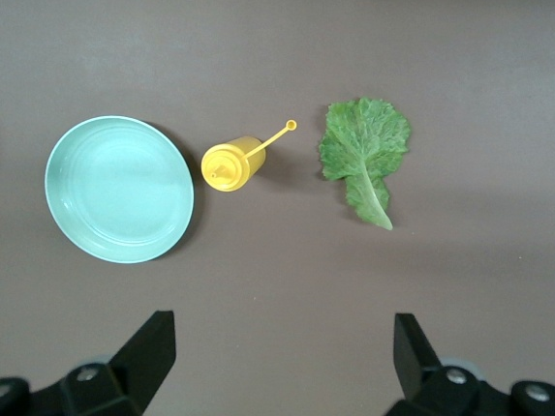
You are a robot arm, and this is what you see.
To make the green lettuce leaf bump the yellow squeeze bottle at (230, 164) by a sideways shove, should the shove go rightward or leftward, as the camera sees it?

leftward

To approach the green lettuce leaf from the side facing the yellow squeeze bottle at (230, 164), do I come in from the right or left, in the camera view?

left

